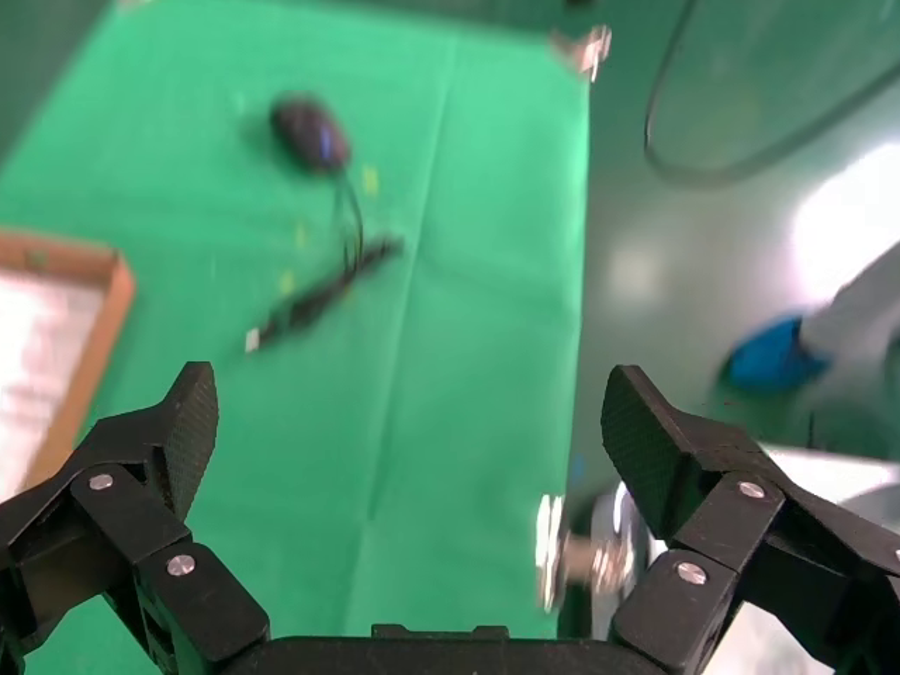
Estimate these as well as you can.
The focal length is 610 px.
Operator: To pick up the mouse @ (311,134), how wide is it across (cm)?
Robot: 5 centimetres
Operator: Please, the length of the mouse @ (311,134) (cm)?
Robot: 9 centimetres
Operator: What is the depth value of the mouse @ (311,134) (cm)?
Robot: 57 centimetres
